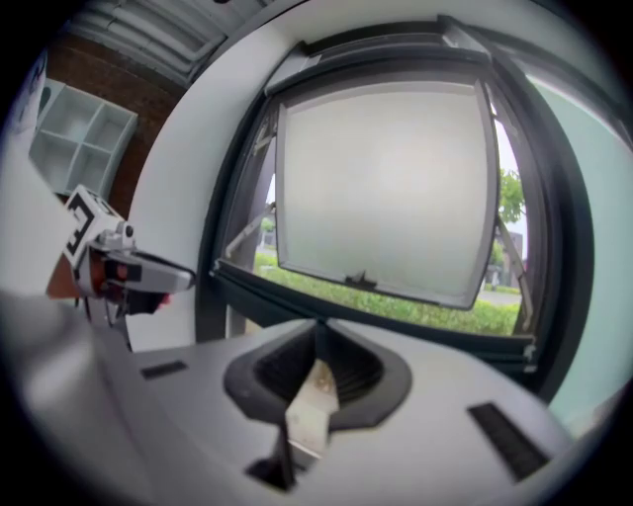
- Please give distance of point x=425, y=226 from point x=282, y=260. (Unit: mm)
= 612
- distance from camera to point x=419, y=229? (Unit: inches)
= 16.9
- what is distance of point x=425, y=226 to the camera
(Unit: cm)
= 41.8
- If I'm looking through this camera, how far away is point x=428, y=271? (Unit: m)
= 0.435
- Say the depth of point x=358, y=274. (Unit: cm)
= 55.3
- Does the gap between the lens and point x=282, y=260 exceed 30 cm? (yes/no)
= yes
